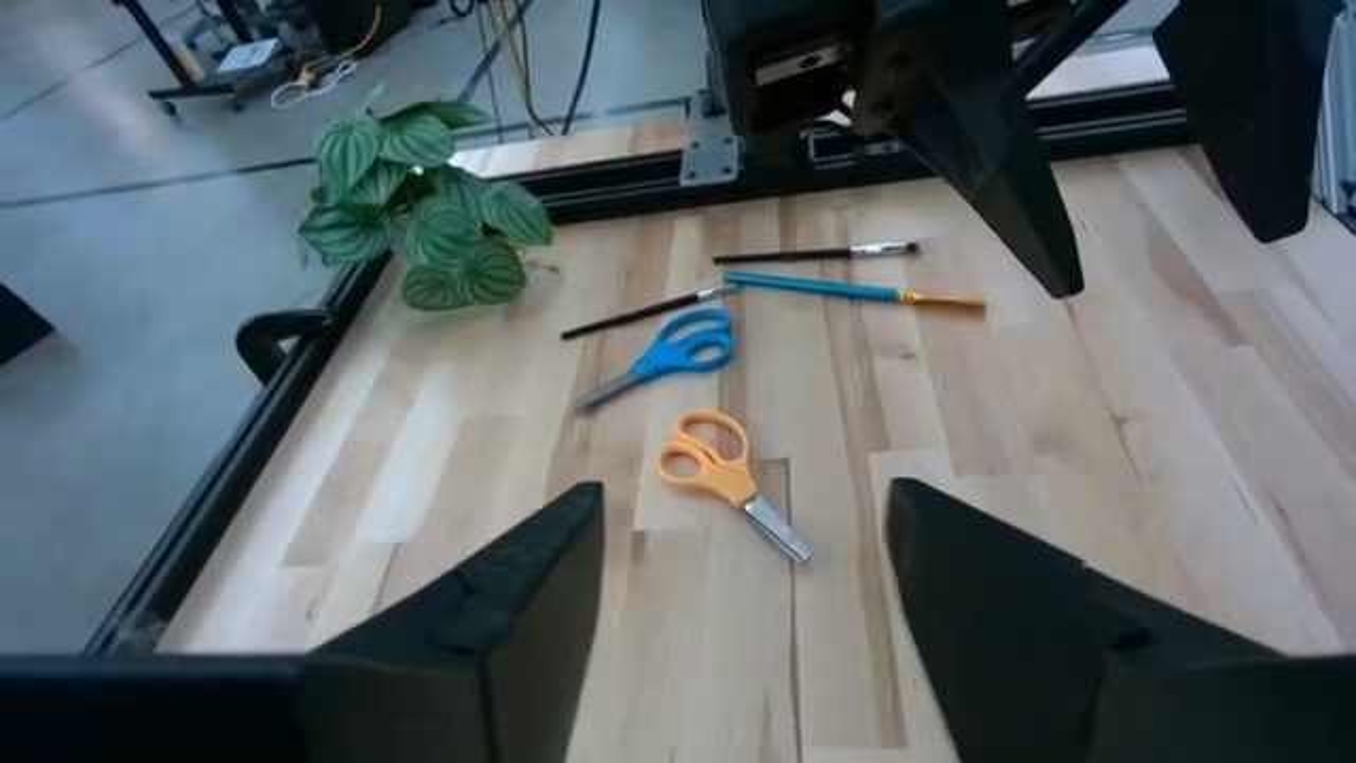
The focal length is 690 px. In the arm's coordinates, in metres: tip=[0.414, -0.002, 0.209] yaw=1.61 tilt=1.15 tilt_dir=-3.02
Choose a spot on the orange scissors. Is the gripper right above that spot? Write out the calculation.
Orange scissors: at (723, 477)
Spot straight below the gripper: below the image
Offset right in the image: about -0.030 m
Offset up in the image: about 0.173 m
Image right, in the arm's axes = (cos(yaw), sin(yaw)) = (cos(1.61), sin(1.61)) = (-0.039, 0.999)
Image up, in the arm's axes = (-sin(yaw), cos(yaw)) = (-0.999, -0.039)
Move = offset right * image right + offset up * image up = -0.030 * (-0.039, 0.999) + 0.173 * (-0.999, -0.039) = (-0.172, -0.037) m
Goal = tip + move = (0.414, -0.002) + (-0.172, -0.037) = (0.242, -0.039) m
Distance to move = sqrt((-0.172)^2 + (-0.037)^2) = 0.176 m
Lined up (within 0.02 m)? 0.176 >= 0.02, so no
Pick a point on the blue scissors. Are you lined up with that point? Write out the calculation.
Blue scissors: at (670, 357)
Spot straight below the gripper: below the image
Offset right in the image: about -0.062 m
Offset up in the image: about 0.278 m
Image right, in the arm's axes = (cos(yaw), sin(yaw)) = (cos(1.61), sin(1.61)) = (-0.039, 0.999)
Image up, in the arm's axes = (-sin(yaw), cos(yaw)) = (-0.999, -0.039)
Move = offset right * image right + offset up * image up = -0.062 * (-0.039, 0.999) + 0.278 * (-0.999, -0.039) = (-0.275, -0.073) m
Goal = tip + move = (0.414, -0.002) + (-0.275, -0.073) = (0.139, -0.075) m
Distance to move = sqrt((-0.275)^2 + (-0.073)^2) = 0.285 m
Lined up (within 0.02 m)? 0.285 >= 0.02, so no
